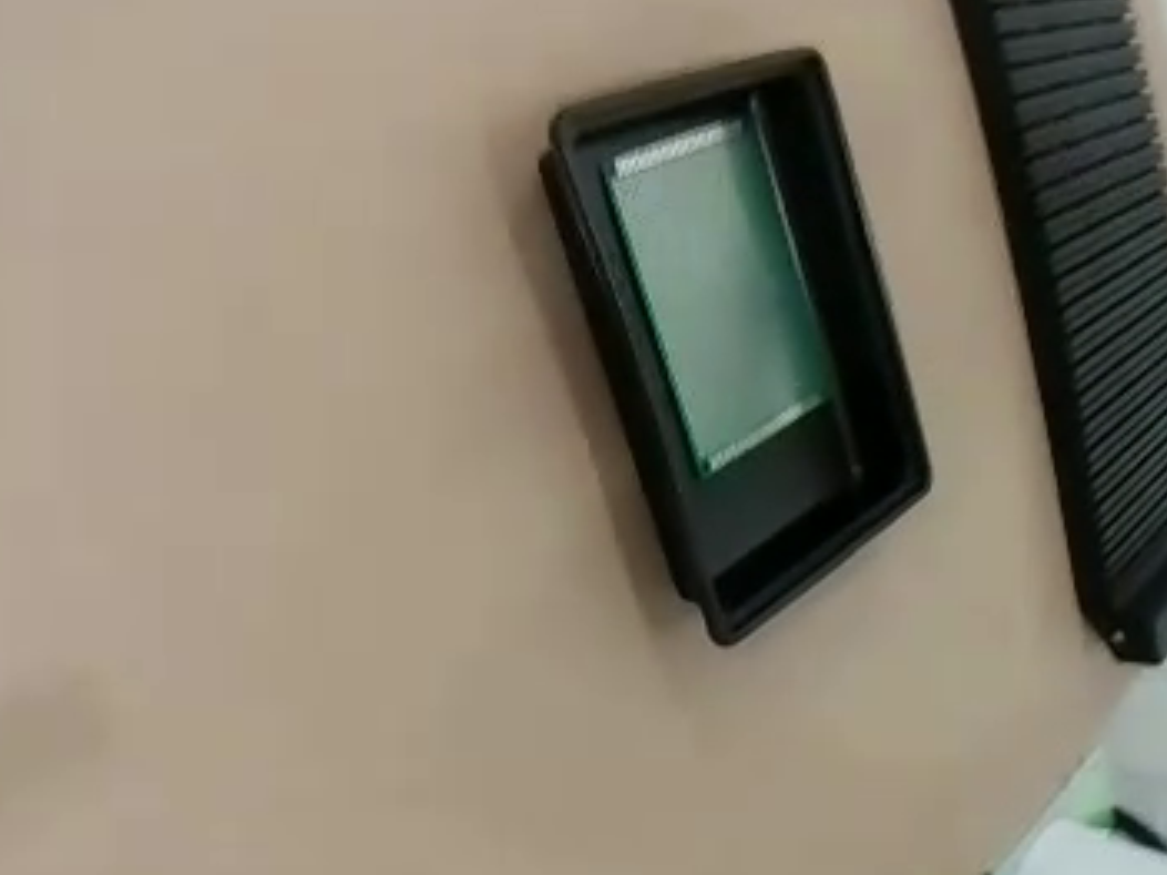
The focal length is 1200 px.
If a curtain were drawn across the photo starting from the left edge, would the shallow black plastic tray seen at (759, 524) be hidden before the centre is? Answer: no
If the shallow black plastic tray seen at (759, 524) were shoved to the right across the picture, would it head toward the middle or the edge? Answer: the edge
